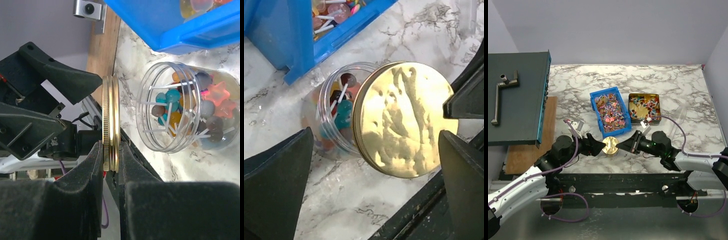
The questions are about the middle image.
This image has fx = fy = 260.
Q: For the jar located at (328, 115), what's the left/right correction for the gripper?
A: left: 3.9 cm
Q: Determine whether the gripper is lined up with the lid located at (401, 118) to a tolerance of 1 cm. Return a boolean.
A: false
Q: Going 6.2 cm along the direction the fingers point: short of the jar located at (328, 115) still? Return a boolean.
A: false
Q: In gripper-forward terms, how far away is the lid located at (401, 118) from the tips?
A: around 2.6 cm
